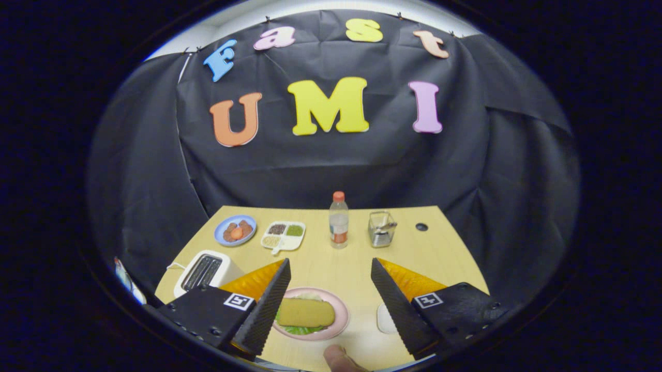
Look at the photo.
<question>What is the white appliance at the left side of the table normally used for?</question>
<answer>It is normally used for toasting slices of bread.</answer>
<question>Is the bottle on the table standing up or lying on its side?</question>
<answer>Standing upright.</answer>
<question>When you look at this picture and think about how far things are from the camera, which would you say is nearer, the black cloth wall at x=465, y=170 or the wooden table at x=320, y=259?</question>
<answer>The wooden table.</answer>
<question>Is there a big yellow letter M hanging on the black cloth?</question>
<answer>Yes, there is.</answer>
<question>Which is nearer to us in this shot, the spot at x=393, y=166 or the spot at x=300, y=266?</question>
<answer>The spot at x=300, y=266.</answer>
